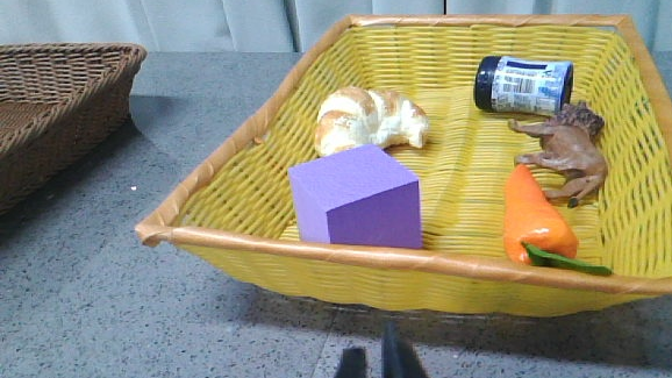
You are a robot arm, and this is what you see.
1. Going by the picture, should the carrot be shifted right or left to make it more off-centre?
Right
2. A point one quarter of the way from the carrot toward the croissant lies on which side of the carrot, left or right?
Left
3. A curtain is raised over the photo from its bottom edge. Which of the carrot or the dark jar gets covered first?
The carrot
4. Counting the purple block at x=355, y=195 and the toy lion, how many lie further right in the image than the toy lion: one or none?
None
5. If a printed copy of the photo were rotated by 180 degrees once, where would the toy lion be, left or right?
Left
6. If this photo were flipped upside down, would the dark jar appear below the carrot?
Yes
